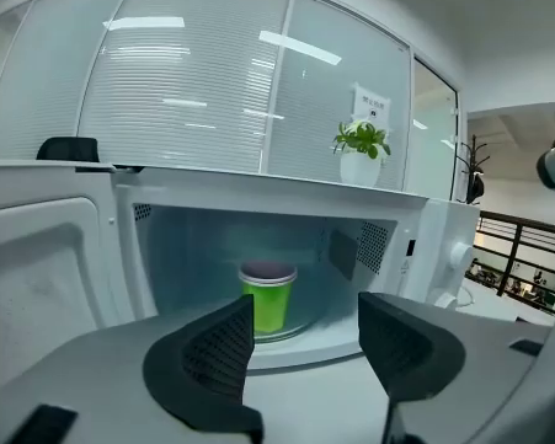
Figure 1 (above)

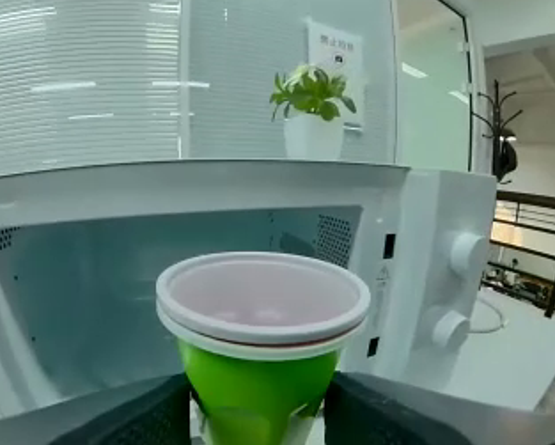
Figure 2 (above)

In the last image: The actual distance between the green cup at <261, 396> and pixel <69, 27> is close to 128.2 cm.
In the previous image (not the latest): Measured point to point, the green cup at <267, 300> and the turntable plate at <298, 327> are 8.0 cm apart.
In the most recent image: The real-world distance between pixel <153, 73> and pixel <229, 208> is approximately 100.7 cm.
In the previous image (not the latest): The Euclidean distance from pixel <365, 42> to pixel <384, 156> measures 145.6 cm.
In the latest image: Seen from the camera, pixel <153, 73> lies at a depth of 90.1 cm.
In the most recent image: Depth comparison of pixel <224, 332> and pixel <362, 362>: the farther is pixel <362, 362>.
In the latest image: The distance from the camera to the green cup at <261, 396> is 6.7 cm.
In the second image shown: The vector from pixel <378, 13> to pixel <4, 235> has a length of 185.4 cm.
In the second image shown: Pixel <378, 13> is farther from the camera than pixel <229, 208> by 112.7 cm.
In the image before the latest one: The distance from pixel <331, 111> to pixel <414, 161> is 94.0 cm.
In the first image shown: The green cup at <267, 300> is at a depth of 22.5 cm.
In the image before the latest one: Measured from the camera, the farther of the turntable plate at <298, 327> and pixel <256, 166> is pixel <256, 166>.
